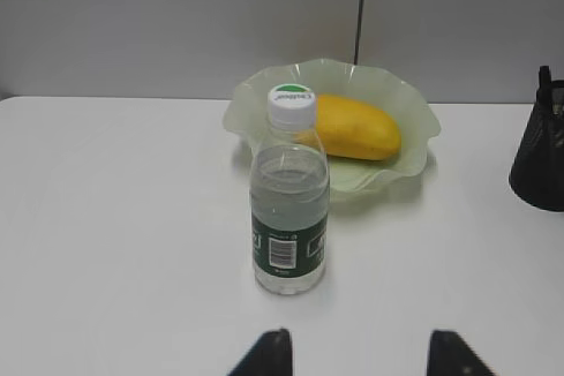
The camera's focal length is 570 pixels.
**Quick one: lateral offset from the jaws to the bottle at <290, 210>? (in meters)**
0.045 m to the left

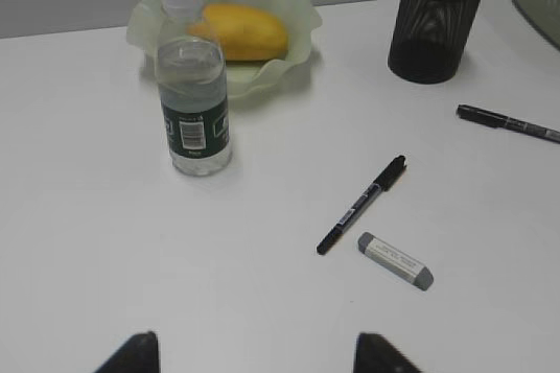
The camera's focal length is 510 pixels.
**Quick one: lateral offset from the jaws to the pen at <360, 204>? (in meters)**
0.099 m to the right

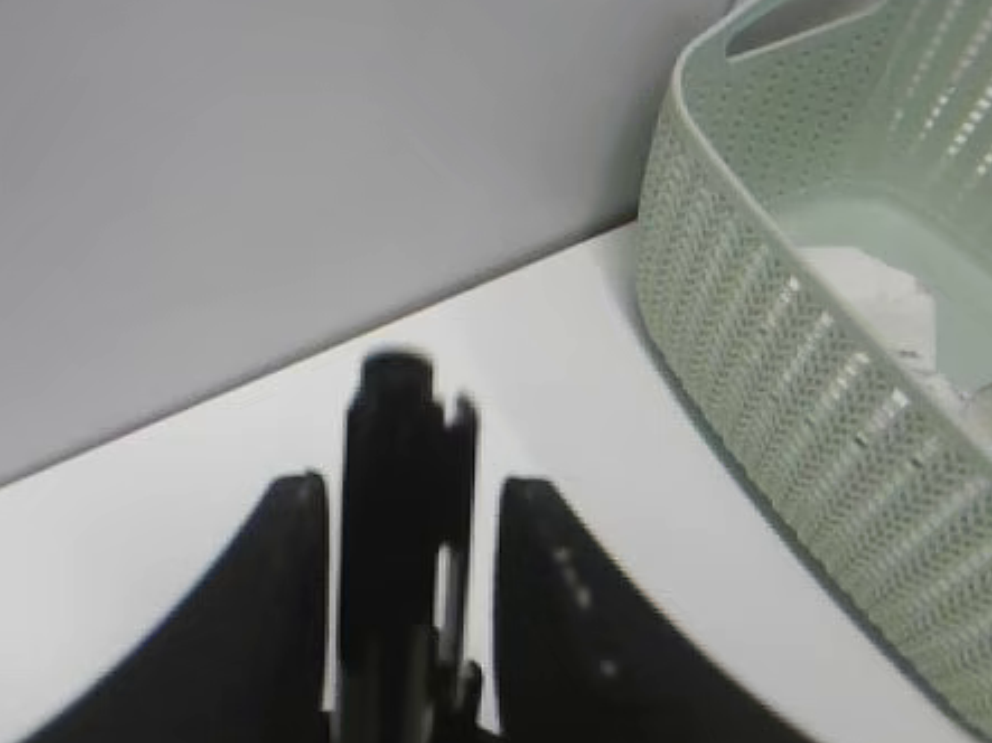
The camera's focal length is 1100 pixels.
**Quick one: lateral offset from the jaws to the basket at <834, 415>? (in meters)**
0.097 m to the right

